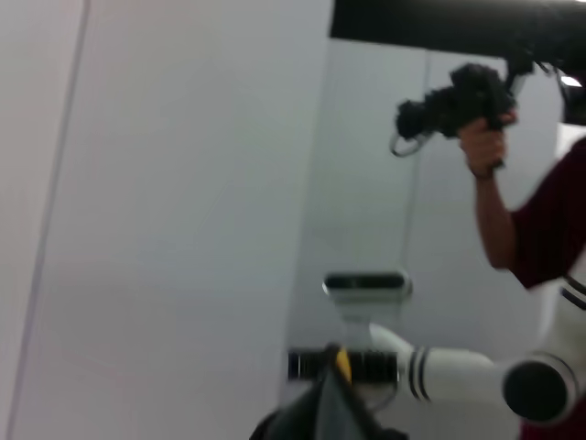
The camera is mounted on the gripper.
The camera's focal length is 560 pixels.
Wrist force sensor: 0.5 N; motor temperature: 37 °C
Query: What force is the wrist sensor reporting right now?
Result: The wrist force sensor reads 0.5 N.
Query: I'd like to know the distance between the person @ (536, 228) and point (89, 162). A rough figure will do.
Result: Roughly 0.74 meters.
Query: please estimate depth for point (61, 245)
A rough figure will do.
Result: The camera is 0.81 meters from point (61, 245).
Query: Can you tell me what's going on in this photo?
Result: In front of pale wall panels, a person in a dark red top holds up a black handheld device on the right, with a white and black robot arm below it.
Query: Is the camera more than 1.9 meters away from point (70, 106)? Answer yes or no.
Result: No
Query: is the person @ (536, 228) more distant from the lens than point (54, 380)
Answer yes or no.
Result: Yes
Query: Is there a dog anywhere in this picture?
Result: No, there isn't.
